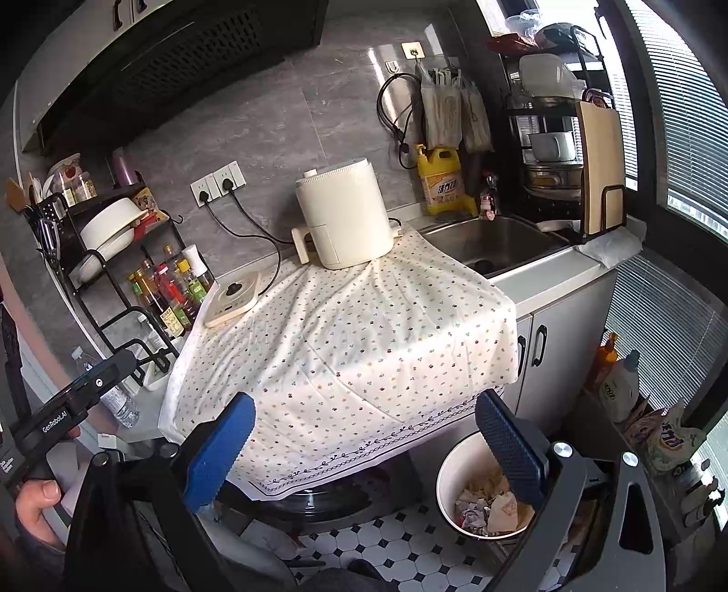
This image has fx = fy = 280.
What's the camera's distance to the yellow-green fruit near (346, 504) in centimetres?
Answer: I can't answer that: there isn't a yellow-green fruit in the photo.
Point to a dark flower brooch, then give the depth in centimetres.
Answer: The camera can't see the dark flower brooch from here.
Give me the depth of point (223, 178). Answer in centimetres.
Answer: Depth: 72.9 cm.
